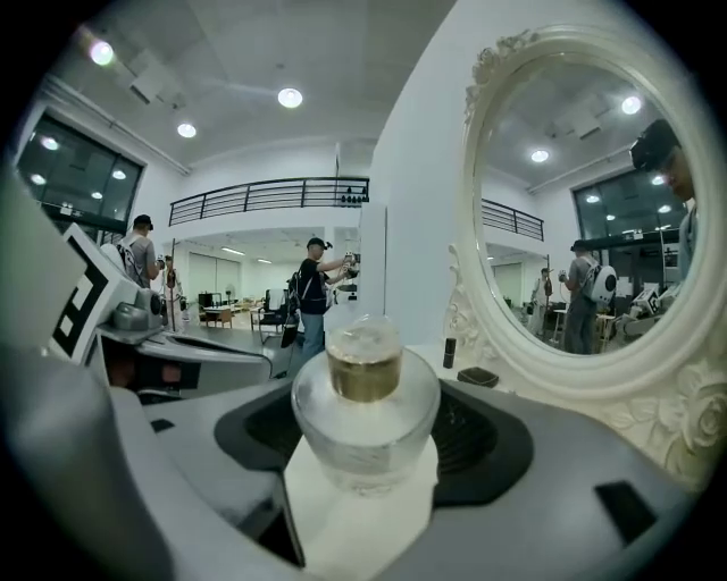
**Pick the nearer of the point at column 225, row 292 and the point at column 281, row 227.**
the point at column 281, row 227

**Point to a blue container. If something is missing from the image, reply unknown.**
unknown

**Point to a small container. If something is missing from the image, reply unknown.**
column 365, row 413

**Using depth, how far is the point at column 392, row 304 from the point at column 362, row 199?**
3.11 metres

